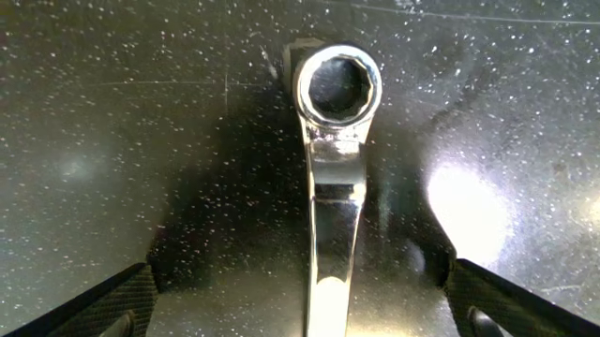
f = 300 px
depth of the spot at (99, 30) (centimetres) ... 8
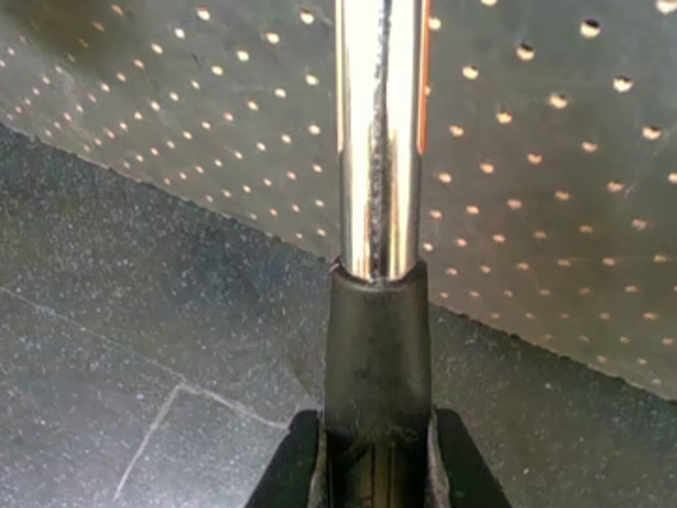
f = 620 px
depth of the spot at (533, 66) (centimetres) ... 16
